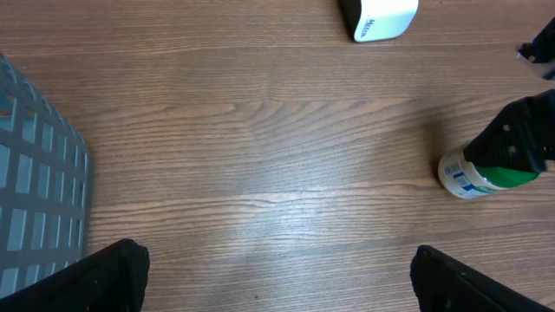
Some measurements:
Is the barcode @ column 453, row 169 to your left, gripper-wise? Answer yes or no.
No
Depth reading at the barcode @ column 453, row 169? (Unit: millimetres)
346 millimeters
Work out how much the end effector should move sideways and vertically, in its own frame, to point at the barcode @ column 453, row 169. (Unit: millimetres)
Right by 217 millimeters; down by 94 millimeters
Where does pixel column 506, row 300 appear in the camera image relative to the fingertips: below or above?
Below
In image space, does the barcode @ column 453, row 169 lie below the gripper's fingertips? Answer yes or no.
No
